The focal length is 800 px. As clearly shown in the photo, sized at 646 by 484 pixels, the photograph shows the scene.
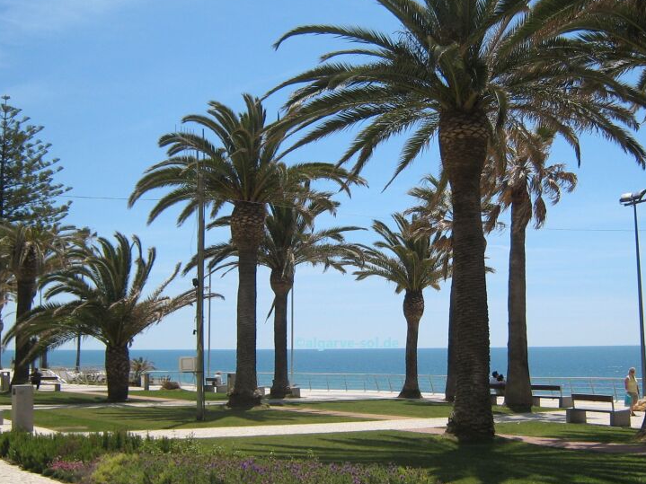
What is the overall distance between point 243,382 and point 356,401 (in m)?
5.44

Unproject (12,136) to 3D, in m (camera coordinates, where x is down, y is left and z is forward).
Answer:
(-6.74, 19.72, 53.68)

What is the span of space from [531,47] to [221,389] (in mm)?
25849

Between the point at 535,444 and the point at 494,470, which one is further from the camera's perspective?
the point at 535,444

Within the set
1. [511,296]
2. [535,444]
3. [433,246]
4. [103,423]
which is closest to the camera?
[535,444]

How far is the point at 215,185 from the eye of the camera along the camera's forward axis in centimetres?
2540

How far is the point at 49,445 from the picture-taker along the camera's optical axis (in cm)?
1347

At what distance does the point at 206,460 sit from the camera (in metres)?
11.5

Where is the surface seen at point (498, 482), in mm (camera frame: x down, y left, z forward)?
(3143, -2282, 10199)

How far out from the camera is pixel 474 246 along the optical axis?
615 inches

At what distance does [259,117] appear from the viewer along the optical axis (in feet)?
87.6

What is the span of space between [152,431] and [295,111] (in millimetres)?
7814

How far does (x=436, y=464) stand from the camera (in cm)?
1180

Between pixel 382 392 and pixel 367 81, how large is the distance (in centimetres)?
2689

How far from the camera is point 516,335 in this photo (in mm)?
24966

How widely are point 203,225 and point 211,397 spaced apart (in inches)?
449

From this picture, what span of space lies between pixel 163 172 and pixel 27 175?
31171 mm

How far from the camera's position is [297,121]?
1629 centimetres

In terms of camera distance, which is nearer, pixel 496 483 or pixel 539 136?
pixel 496 483

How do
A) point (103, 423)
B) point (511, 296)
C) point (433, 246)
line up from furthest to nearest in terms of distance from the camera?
point (433, 246) → point (511, 296) → point (103, 423)

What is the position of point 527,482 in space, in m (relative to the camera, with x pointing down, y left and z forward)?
(3.14, -2.66, 10.14)

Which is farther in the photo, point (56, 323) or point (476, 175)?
point (56, 323)

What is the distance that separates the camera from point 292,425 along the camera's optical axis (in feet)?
64.2
